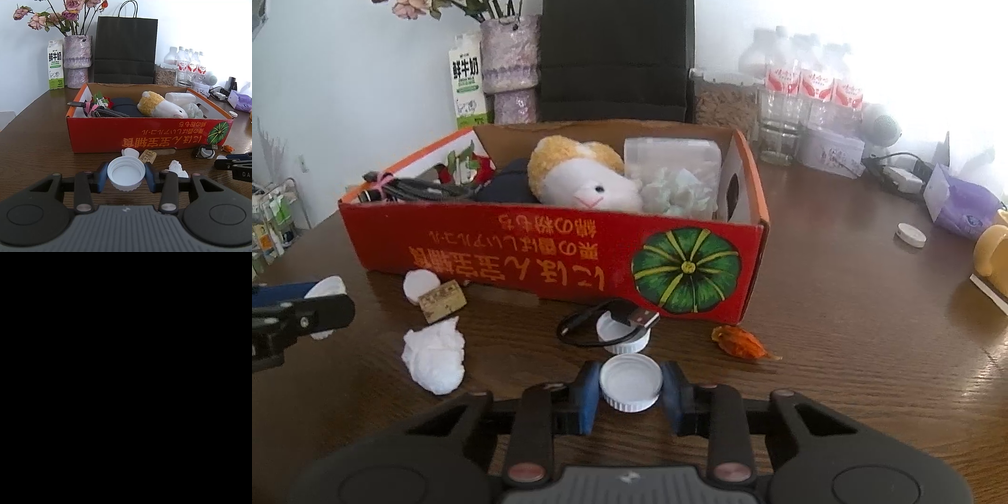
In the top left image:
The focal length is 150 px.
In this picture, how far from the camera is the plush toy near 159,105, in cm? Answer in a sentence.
The distance from the camera to the plush toy near 159,105 is 31.4 cm.
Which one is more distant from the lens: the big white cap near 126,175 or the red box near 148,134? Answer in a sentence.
Comparing the big white cap near 126,175 with the red box near 148,134, the object at greater depth is the red box.
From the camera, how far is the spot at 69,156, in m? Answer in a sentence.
Relative to the camera, the spot at 69,156 sits at a depth of 0.240 m.
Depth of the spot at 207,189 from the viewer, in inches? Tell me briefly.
The spot at 207,189 sits 3.0 in from the camera.
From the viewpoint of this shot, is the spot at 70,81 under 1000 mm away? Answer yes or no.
yes
